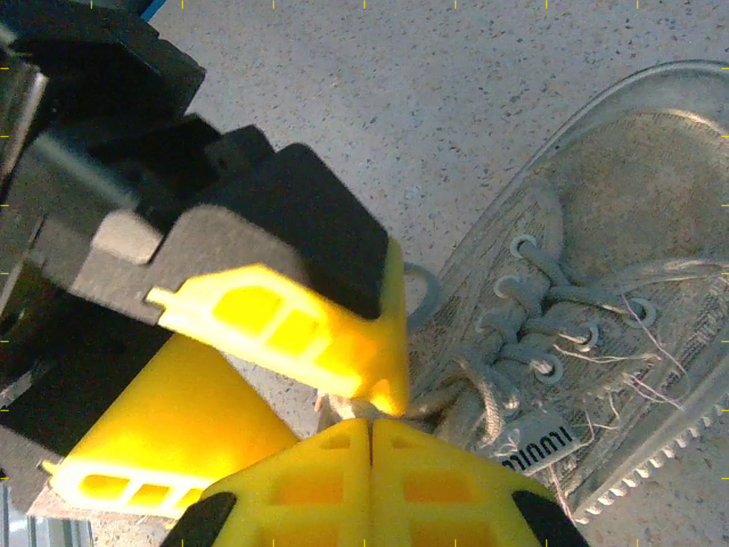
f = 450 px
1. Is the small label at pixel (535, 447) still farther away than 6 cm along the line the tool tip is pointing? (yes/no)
no
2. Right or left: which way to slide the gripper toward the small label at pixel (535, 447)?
right
